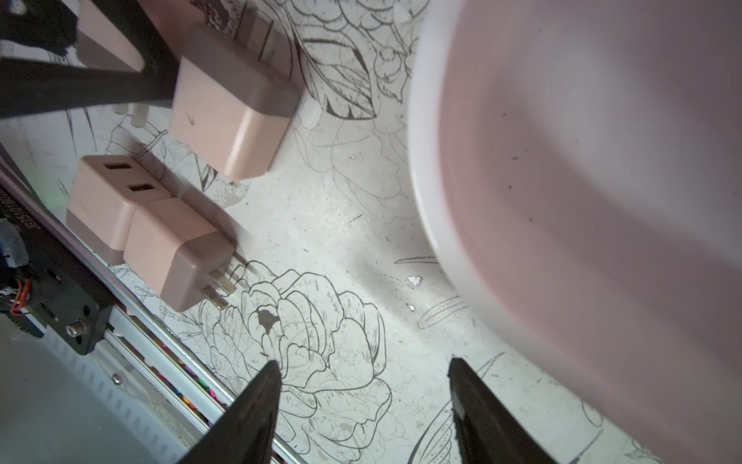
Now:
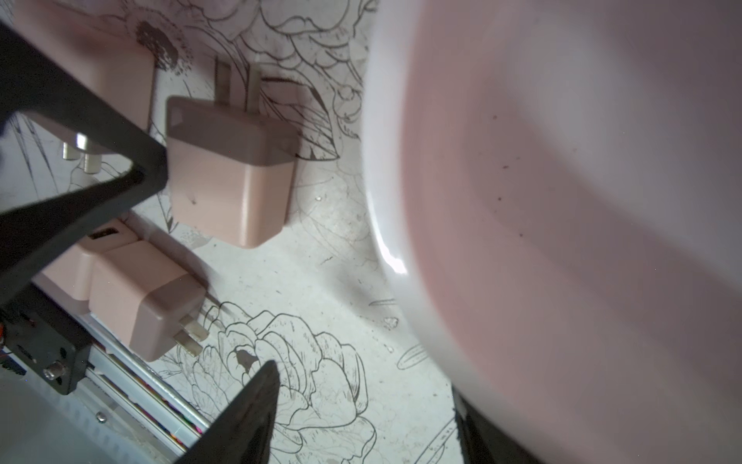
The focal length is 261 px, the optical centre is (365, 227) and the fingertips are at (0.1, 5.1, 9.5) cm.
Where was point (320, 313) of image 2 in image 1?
[346, 272]
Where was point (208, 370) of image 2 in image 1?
[229, 331]
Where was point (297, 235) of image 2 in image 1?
[329, 193]
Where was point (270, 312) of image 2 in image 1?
[296, 271]
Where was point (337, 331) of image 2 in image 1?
[360, 290]
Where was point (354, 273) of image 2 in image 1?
[382, 231]
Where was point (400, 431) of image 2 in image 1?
[416, 393]
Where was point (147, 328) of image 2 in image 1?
[180, 277]
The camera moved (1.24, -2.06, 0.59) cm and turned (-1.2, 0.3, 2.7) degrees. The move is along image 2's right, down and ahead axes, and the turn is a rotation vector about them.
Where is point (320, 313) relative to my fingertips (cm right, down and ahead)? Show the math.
Match in image 1: (346, 272)
Lens distortion: small
With the camera's turn undone = (346, 272) rotated by (1.2, -0.3, -2.7) degrees = (347, 267)
Parallax in y = 267 - 313 = -46 px
Pixels from centre = 267 - 227 = 40 px
Depth = (focal length * move down - pixels from centre * move ahead) / parallax = (261 * (-2.06) - 40 * 0.59) / (-46) = (-537.66 - 23.6) / (-46) = -561.26 / (-46) = 12.2 cm
Right of the camera ≈ -2.1 cm
Down from the camera ≈ 3.7 cm
From the fingertips = (right, down, depth) - fingertips = (-2.1, 3.7, 12.2) - (0.1, 5.1, 9.5) = (-2.2, -1.4, 2.7) cm
Between the fingers? no
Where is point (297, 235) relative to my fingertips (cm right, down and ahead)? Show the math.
Match in image 1: (329, 193)
Lens distortion: small
With the camera's turn undone = (329, 193) rotated by (1.2, -0.3, -2.7) degrees = (326, 189)
Parallax in y = 189 - 235 = -46 px
Pixels from centre = 189 - 227 = -38 px
Depth = (focal length * move down - pixels from centre * move ahead) / parallax = (261 * (-2.06) - (-38) * 0.59) / (-46) = (-537.66 - (-22.42)) / (-46) = -515.24 / (-46) = 11.2 cm
Right of the camera = (x - centre x) * depth / focal length = (297 - 365) * 11.2 / 261 = -2.9 cm
Down from the camera = (y - centre y) * depth / focal length = (235 - 227) * 11.2 / 261 = 0.3 cm
From the fingertips = (right, down, depth) - fingertips = (-2.9, 0.3, 11.2) - (0.1, 5.1, 9.5) = (-3.0, -4.8, 1.7) cm
Between the fingers? no
